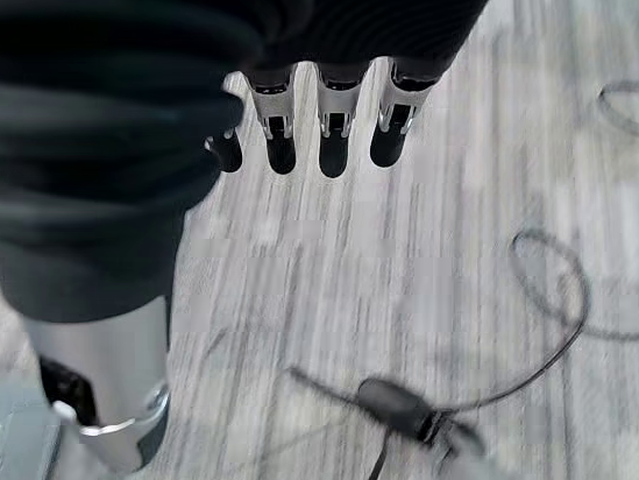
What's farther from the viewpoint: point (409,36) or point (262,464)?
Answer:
I'd go with point (262,464).
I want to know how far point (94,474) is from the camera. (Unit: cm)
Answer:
Maybe 53.8 cm.
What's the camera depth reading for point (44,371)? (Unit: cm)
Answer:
About 6.6 cm.
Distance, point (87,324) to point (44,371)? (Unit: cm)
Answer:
About 1.8 cm.
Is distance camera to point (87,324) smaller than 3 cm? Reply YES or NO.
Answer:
NO.
